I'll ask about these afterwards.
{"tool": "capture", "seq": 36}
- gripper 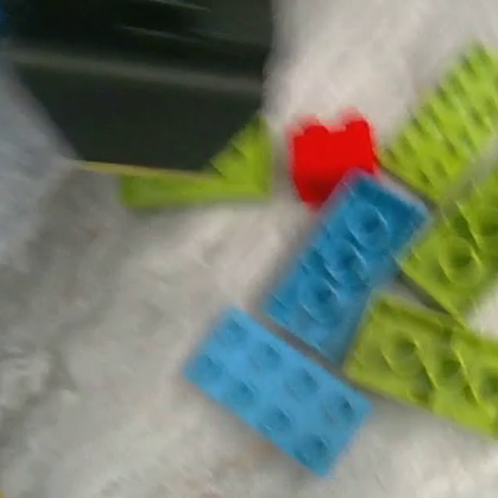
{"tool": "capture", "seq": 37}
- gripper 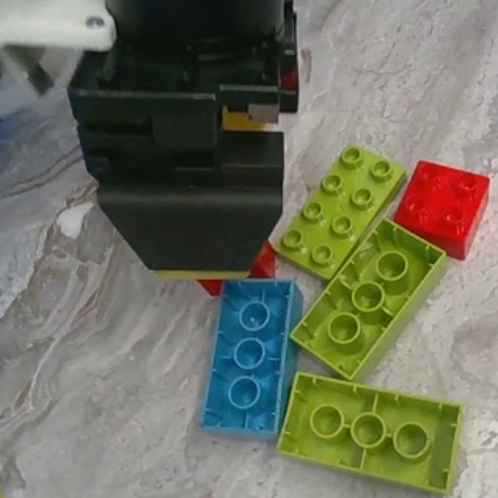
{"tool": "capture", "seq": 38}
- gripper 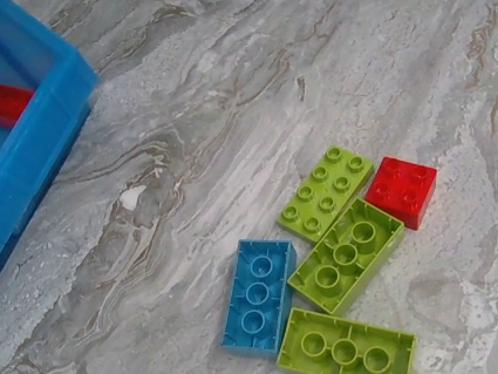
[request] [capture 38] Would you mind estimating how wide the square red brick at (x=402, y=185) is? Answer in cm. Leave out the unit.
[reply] 3.3
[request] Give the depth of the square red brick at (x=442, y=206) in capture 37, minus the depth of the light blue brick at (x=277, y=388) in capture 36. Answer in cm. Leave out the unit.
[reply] 3.6
